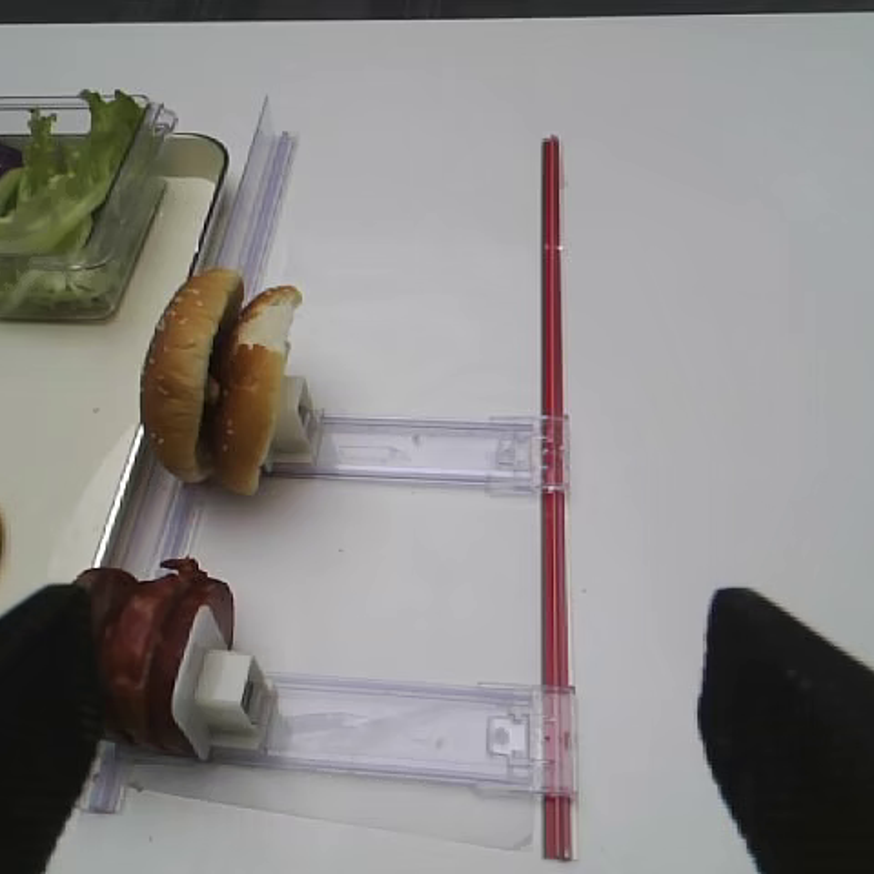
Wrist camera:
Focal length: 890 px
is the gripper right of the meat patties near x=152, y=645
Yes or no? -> Yes.
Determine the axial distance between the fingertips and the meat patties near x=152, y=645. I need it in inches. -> 5.8
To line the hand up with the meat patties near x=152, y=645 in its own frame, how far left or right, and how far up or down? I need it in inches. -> left: 3.2, then down: 4.2
